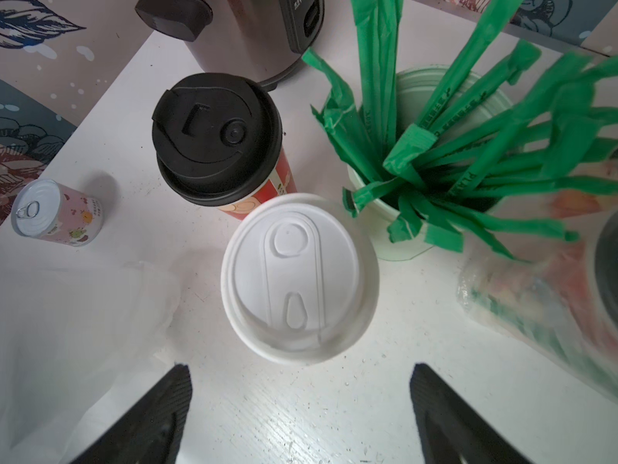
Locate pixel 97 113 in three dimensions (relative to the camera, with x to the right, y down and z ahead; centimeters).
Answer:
(-35.7, -18.6, 42.3)

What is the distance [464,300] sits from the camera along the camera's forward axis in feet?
0.937

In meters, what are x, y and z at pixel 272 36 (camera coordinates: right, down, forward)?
(-0.043, -0.210, 0.297)

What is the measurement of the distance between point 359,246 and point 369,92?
96mm

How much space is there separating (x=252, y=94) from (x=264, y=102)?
0.012 m

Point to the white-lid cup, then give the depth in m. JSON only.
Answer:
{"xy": [300, 276], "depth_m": 0.134}

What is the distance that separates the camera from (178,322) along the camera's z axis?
1.071 ft

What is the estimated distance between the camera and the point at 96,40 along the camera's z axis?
44.3 centimetres

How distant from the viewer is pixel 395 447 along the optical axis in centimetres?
26.6

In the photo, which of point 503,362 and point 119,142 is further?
point 119,142

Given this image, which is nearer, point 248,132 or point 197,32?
point 248,132

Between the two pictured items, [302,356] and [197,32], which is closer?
[302,356]

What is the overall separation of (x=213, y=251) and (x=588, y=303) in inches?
13.26

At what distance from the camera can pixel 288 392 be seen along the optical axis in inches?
11.47

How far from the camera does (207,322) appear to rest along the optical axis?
0.321 metres

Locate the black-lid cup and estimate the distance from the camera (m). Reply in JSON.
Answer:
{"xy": [217, 137], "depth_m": 0.159}

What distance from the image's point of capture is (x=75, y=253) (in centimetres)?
37.1

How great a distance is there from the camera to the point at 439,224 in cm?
11.1

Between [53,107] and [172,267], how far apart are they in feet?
1.248
